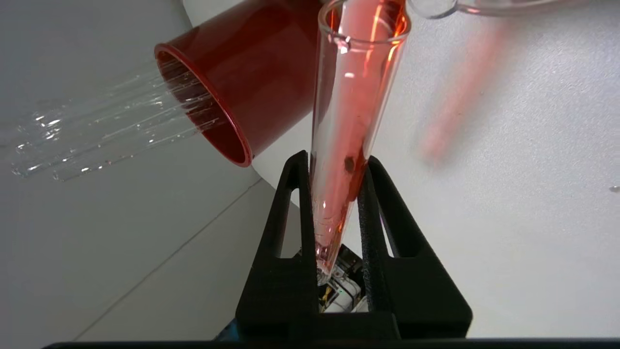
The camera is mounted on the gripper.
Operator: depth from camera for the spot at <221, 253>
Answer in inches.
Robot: About 24.4 in from the camera.
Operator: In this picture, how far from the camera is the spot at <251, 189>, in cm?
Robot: Its depth is about 59.4 cm.
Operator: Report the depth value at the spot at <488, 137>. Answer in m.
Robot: The spot at <488, 137> sits about 0.163 m away.
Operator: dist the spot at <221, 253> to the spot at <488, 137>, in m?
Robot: 0.558 m or so.
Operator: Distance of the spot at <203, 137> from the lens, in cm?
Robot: I'd say 44.7 cm.
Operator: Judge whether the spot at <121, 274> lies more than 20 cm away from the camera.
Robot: Yes
